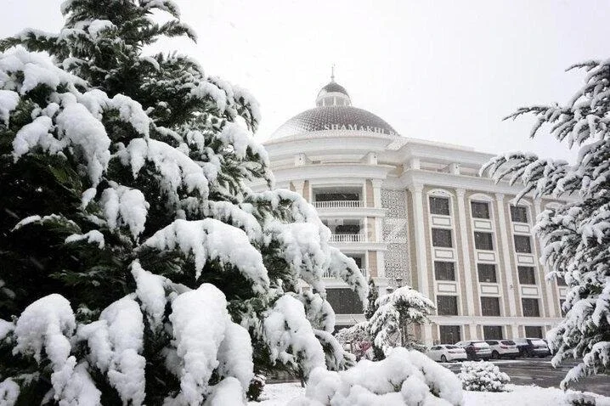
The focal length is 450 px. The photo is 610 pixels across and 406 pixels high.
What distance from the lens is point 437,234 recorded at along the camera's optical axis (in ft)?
113

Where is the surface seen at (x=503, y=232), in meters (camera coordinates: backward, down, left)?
(-35.91, 2.34, -15.84)

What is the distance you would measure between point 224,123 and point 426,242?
31.4 m

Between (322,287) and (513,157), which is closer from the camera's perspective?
(322,287)

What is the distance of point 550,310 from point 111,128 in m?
39.2

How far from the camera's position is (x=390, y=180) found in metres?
35.6

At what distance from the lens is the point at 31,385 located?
2.19 meters

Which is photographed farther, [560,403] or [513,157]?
[560,403]

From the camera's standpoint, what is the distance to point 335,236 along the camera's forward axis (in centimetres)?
3150

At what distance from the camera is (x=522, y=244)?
121ft

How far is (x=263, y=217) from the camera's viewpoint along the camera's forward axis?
3848 millimetres

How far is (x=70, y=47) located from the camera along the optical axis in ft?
11.6

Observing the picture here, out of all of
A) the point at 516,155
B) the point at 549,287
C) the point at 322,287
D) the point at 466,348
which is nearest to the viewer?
the point at 322,287

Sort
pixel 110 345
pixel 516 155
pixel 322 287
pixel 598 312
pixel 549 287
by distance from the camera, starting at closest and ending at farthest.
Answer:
1. pixel 110 345
2. pixel 322 287
3. pixel 598 312
4. pixel 516 155
5. pixel 549 287

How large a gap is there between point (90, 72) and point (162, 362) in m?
2.50

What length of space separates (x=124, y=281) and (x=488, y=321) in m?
34.6

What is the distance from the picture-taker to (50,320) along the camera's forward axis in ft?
6.90

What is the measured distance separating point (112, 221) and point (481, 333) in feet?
113

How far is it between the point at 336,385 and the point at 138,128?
2003 mm

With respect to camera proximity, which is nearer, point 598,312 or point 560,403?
point 598,312

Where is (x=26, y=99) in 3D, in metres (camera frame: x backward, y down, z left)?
(-2.76, -0.63, 1.71)

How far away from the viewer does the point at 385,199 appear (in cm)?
3522

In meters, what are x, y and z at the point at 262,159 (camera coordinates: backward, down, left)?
(-3.59, -0.35, 0.34)
